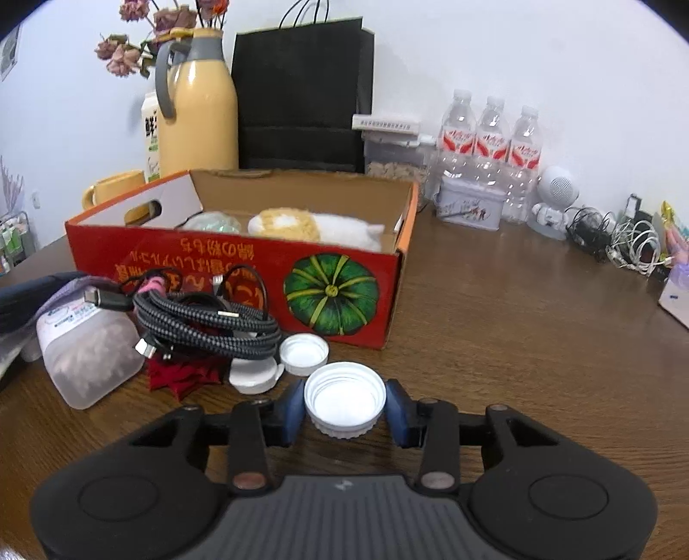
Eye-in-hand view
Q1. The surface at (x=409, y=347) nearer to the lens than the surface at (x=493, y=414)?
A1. no

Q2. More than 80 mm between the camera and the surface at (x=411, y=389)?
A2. yes

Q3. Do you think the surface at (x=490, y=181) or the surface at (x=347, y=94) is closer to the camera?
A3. the surface at (x=347, y=94)

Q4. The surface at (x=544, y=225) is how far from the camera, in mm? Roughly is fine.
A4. ~497 mm

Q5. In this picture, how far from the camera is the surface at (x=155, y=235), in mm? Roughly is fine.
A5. ~196 mm

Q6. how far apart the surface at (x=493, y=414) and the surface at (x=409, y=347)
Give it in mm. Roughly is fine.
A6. ~133 mm

